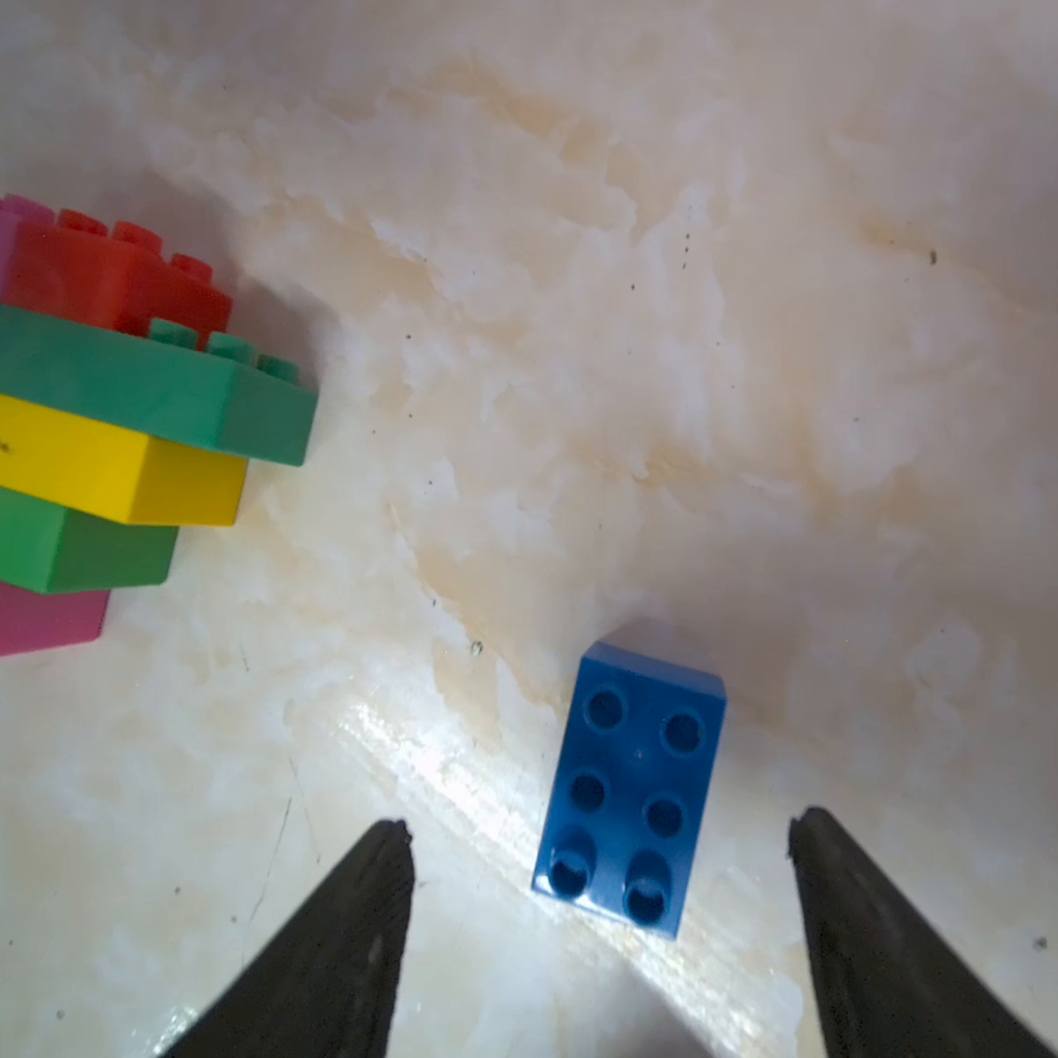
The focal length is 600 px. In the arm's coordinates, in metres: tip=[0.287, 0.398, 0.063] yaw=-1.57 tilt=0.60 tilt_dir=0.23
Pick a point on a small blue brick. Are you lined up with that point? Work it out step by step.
Small blue brick: pixel (642, 733)
Going straight down, the gripper lands at: (628, 797)
Error right in the picture: about 0.003 m
Error up in the picture: about 0.012 m
Picture right, in the arm's axes = (cos(yaw), sin(yaw)) = (cos(-1.57), sin(-1.57)) = (0.001, -1.000)
Picture up, in the arm's axes = (-sin(yaw), cos(yaw)) = (1.000, 0.001)
Move = error right * picture right + error up * picture up = 0.003 * (0.001, -1.000) + 0.012 * (1.000, 0.001) = (0.012, -0.003) m
Target = tip + move = (0.287, 0.398) + (0.012, -0.003) = (0.299, 0.395) m
Length of the move = sqrt(0.012^2 + (-0.003)^2) = 0.012 m
Lined up (within 0.02 m)? 0.012 < 0.02, so yes
